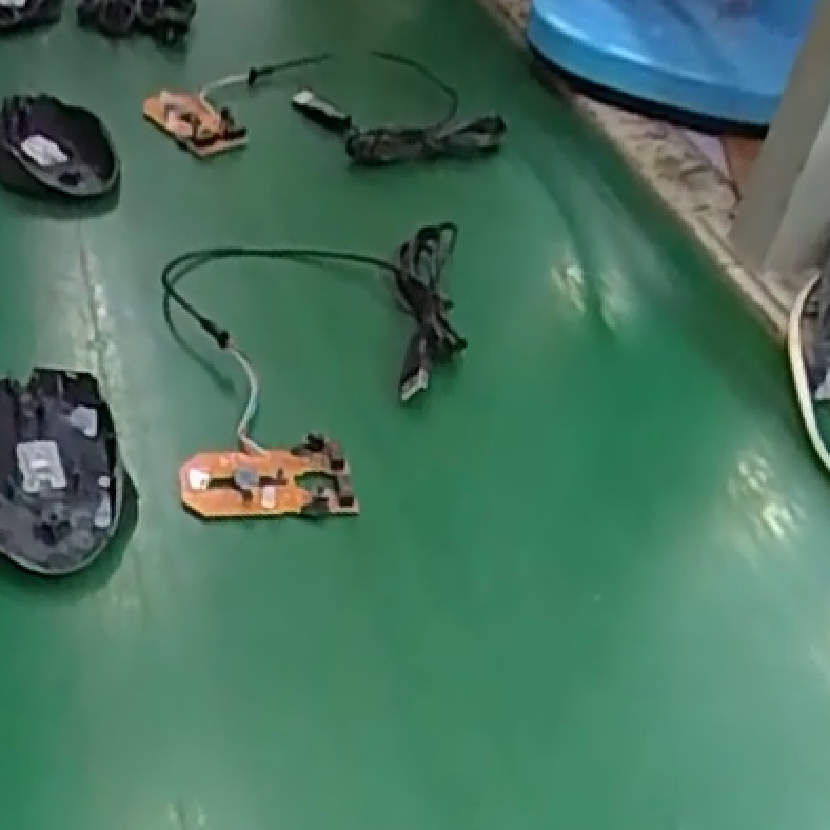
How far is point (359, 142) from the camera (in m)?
0.712
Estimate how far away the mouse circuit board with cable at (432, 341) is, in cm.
53.4
